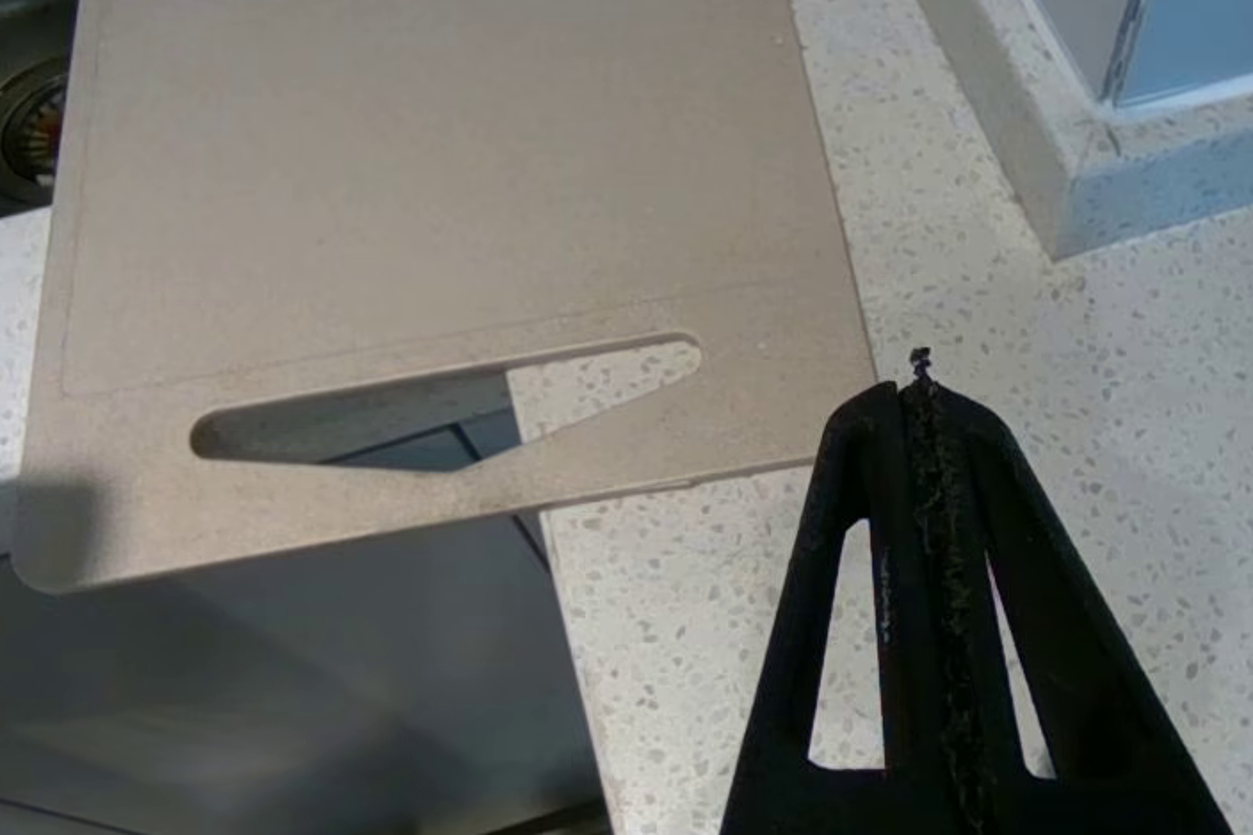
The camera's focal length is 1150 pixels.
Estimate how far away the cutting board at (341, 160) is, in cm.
37.1
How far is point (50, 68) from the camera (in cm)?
68.9
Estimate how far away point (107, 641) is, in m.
0.441
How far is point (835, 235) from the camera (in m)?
0.350
